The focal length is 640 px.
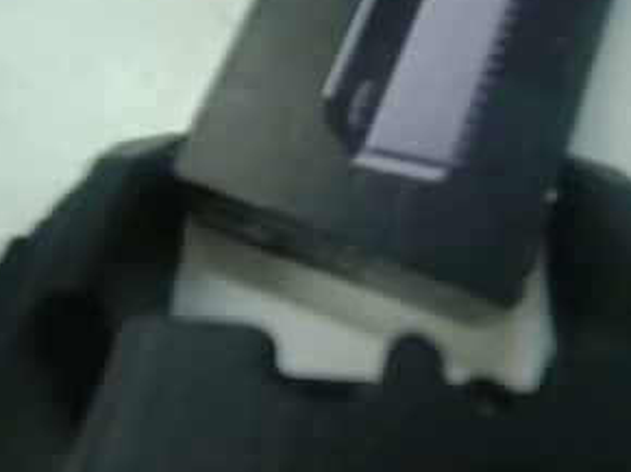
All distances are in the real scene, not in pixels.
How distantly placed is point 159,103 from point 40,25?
0.027 meters

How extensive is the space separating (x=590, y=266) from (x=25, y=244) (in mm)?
78

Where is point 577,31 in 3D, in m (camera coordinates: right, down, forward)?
(0.042, -0.033, 0.100)

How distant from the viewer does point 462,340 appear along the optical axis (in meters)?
0.109

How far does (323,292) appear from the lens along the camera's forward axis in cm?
11.1

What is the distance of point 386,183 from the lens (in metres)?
0.094

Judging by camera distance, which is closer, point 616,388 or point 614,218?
point 616,388

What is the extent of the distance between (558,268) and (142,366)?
0.236ft

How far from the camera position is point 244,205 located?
0.095 metres

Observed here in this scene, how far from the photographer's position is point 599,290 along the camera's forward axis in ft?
0.292

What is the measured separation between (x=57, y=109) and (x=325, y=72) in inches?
2.03

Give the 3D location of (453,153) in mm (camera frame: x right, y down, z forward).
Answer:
(21, -13, 96)

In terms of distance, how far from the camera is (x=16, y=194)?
11.4 centimetres

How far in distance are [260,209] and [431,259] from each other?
2.6 cm

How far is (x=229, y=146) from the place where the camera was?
0.096 meters

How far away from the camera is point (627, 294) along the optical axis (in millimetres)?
82

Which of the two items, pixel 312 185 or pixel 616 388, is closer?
pixel 616 388

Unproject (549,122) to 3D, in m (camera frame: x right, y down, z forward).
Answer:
(0.036, -0.018, 0.097)

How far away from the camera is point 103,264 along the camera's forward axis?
85mm

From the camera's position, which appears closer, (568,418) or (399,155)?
(568,418)

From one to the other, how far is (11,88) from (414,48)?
0.073 meters
